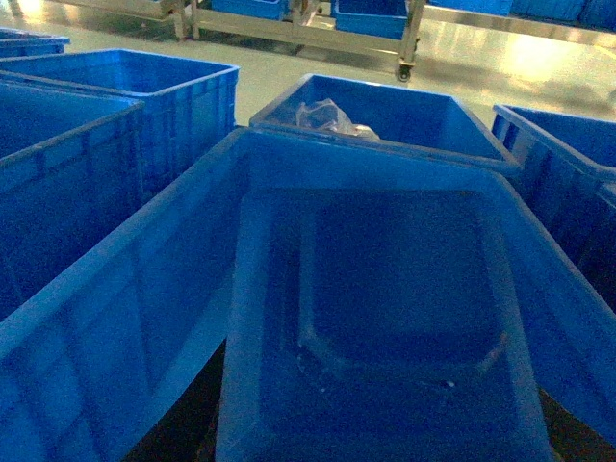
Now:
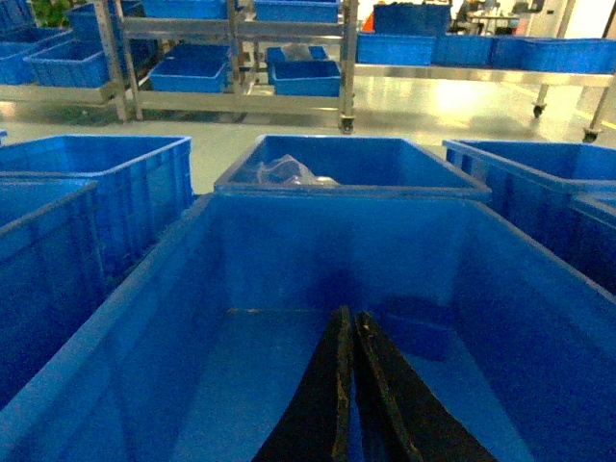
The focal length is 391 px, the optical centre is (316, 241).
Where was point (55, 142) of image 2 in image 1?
[112, 56]
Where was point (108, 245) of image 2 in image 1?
[150, 163]
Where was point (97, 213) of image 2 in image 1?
[142, 132]
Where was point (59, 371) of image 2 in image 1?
[92, 262]
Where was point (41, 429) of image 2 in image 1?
[76, 302]
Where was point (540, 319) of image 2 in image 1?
[523, 295]
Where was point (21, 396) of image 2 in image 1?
[63, 275]
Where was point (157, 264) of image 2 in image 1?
[183, 188]
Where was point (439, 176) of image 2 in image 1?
[476, 143]
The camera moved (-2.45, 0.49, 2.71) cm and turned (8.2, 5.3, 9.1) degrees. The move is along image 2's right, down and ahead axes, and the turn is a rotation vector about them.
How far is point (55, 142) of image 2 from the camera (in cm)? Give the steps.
Same point in image 1: (112, 56)
Lens distortion: small
Corrected for the turn = (112, 56) rotated by (-8.2, -5.3, -9.1) degrees = (52, 149)
Parallax in y = 149 − 142 = 7 px, too small to triangulate
Estimated depth ≈ 85.7 cm
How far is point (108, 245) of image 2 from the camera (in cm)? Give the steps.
Same point in image 1: (150, 163)
Lens distortion: small
Corrected for the turn = (150, 163) rotated by (-8.2, -5.3, -9.1) degrees = (102, 248)
Parallax in x = 102 − 108 = -6 px, too small to triangulate
Estimated depth ≈ 53.7 cm
